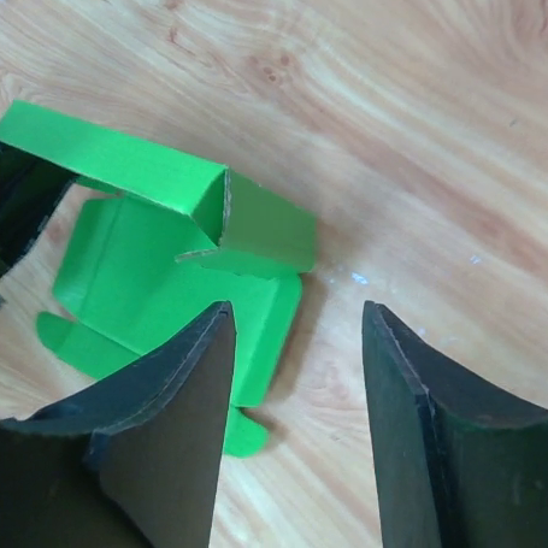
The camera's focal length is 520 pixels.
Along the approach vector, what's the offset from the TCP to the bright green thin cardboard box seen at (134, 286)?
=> I'd say 0.087 m.
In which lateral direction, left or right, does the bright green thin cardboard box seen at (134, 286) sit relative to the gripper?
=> For the bright green thin cardboard box seen at (134, 286), it's left.
